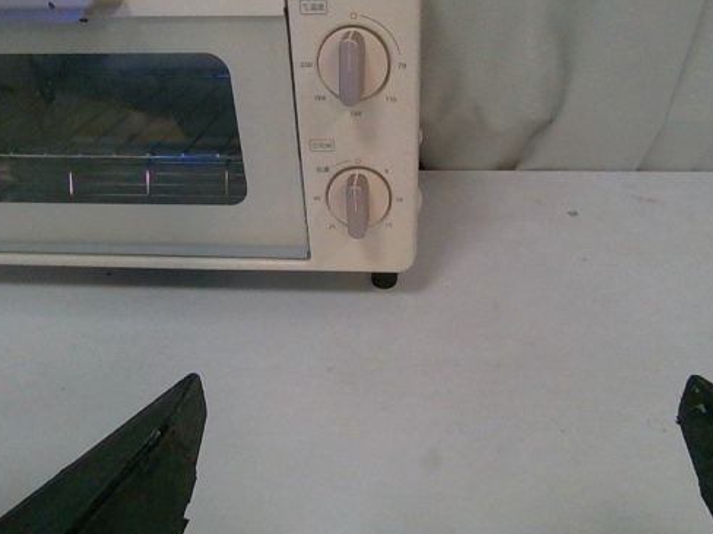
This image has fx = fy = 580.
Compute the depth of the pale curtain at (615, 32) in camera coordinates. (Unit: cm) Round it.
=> Depth: 45cm.
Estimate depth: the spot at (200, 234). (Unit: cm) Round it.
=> Looks like 35cm.
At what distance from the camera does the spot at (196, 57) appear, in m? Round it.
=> I'd estimate 0.30m.
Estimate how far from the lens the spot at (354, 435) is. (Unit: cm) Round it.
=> Maybe 29cm.
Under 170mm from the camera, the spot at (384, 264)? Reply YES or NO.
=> NO
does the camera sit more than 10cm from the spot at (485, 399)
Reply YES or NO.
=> YES
